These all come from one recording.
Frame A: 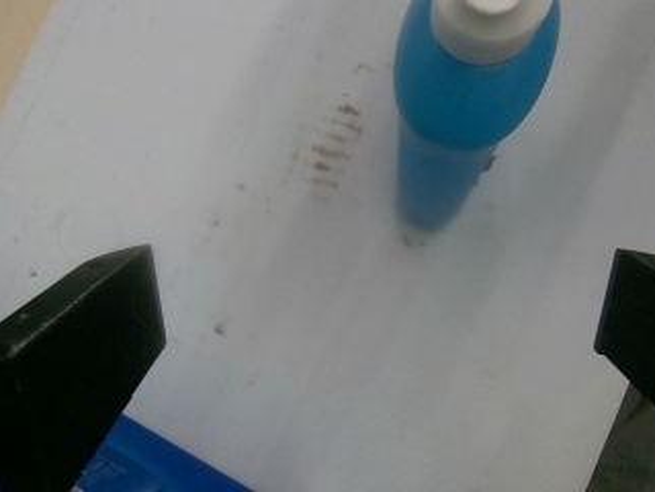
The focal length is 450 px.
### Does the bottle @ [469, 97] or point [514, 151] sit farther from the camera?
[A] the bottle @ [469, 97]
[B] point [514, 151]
[B] point [514, 151]

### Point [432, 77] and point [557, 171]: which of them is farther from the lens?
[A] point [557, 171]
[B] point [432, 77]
[A] point [557, 171]

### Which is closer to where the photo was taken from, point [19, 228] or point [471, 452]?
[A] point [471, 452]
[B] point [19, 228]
[A] point [471, 452]

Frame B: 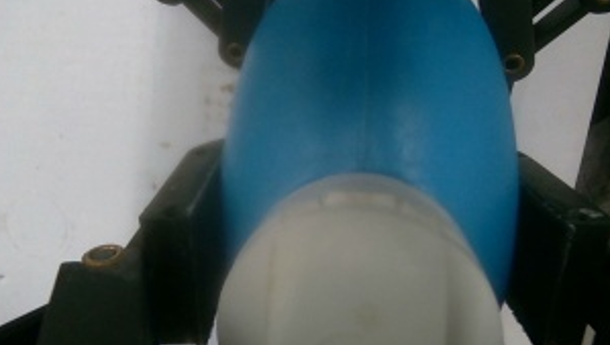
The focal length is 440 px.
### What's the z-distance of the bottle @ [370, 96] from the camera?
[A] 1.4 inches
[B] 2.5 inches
[B] 2.5 inches

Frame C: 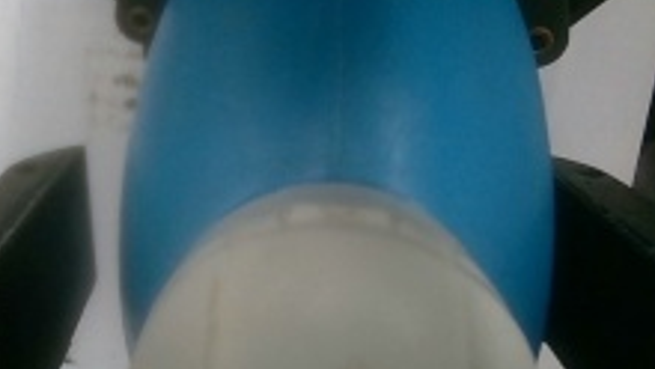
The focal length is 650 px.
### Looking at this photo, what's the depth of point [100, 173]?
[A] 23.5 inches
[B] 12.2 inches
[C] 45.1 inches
[B] 12.2 inches

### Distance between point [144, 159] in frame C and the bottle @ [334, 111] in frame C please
0.9 inches

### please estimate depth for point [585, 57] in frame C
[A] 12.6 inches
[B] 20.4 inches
[A] 12.6 inches

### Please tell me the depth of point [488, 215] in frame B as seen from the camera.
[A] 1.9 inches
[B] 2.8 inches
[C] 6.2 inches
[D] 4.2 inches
[B] 2.8 inches

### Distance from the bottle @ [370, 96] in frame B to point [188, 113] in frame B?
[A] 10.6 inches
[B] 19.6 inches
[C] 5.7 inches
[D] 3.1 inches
[A] 10.6 inches

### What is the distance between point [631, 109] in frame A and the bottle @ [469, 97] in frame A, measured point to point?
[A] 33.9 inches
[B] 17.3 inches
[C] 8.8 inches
[C] 8.8 inches

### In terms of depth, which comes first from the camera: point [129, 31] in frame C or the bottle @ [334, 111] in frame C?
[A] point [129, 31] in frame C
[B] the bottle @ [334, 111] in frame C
[B] the bottle @ [334, 111] in frame C

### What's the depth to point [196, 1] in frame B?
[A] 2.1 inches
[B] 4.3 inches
[B] 4.3 inches

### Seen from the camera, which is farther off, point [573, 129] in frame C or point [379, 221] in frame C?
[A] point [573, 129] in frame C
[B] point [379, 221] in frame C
[A] point [573, 129] in frame C

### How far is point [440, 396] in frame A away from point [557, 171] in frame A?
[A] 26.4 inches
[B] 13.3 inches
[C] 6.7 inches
[C] 6.7 inches

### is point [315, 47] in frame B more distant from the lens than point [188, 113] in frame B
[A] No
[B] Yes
[A] No

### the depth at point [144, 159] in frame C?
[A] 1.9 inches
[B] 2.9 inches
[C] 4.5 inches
[B] 2.9 inches

